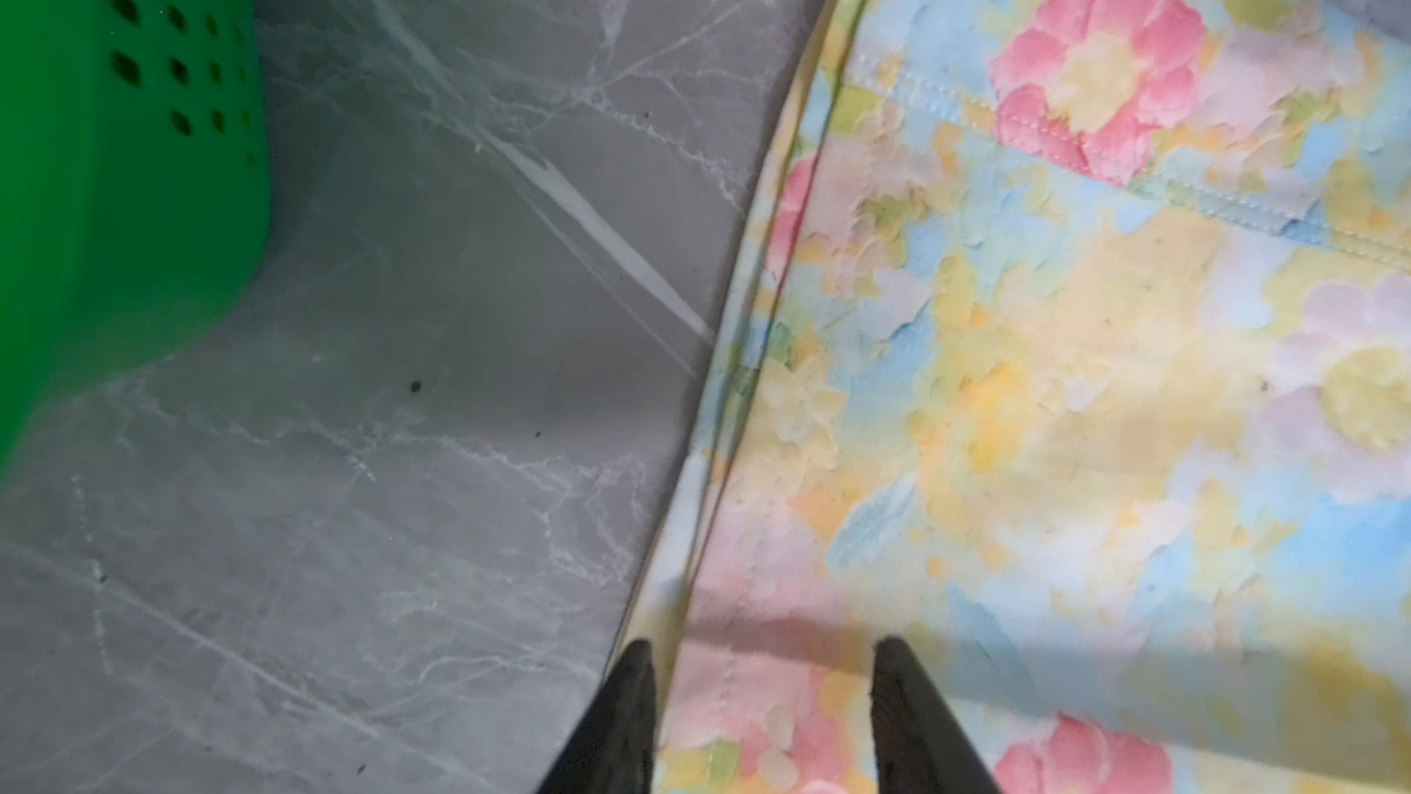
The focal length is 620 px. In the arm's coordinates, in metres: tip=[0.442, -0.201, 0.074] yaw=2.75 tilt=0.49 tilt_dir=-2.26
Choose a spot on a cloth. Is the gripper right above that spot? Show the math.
Cloth: pixel (1184, 408)
Spot straight below the gripper: (730, 561)
Offset right in the image ≈ 0.107 m
Offset up in the image ≈ 0.032 m
Image right, in the arm's axes = (cos(yaw), sin(yaw)) = (cos(2.75), sin(2.75)) = (-0.924, 0.382)
Image up, in the arm's axes = (-sin(yaw), cos(yaw)) = (-0.382, -0.924)
Move = offset right × image right + offset up × image up = 0.107 × (-0.924, 0.382) + 0.032 × (-0.382, -0.924) = (-0.111, 0.011) m
Goal = tip + move = (0.442, -0.201) + (-0.111, 0.011) = (0.331, -0.190) m
Distance to move = √((-0.111)² + 0.011²) = 0.112 m
Lined up (within 0.02 m)? 0.112 ≥ 0.02, so no
